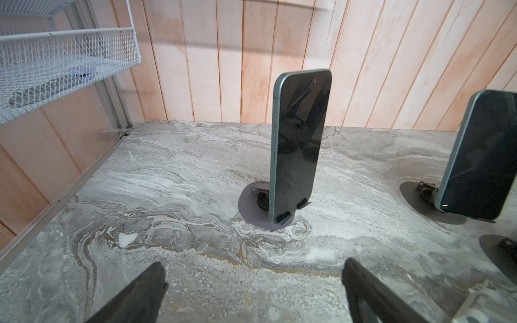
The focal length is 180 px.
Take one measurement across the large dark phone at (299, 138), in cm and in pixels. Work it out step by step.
Actual size ~ 14.6 cm
Endpoints: (295, 210), (303, 71)
Apparent size = sqrt((303 - 295)**2 + (210 - 71)**2) = 139 px
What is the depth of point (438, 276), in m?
0.205
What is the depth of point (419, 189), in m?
0.309
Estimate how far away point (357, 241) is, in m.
0.231
